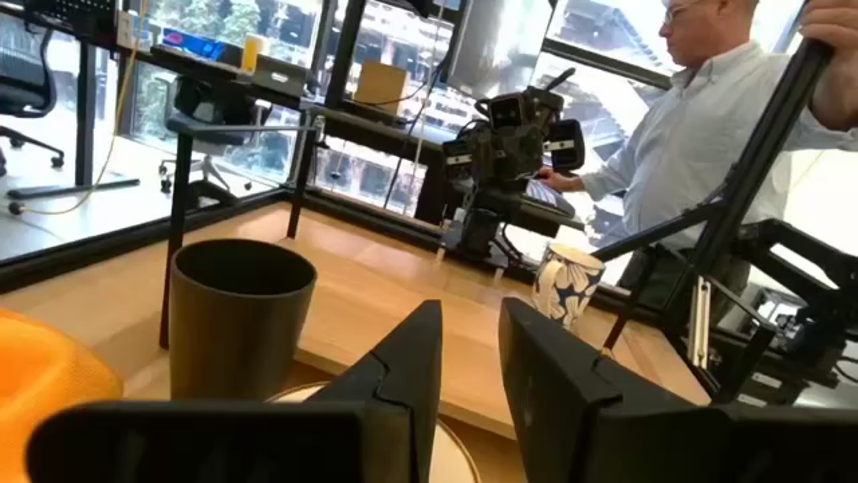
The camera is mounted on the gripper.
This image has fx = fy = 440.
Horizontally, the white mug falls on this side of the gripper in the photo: right
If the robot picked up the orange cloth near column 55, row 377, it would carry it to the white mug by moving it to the right in the frame.
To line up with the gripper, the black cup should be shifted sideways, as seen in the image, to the right.
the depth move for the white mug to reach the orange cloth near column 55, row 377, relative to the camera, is closer
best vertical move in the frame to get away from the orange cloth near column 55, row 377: up
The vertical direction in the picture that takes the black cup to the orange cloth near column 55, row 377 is down.
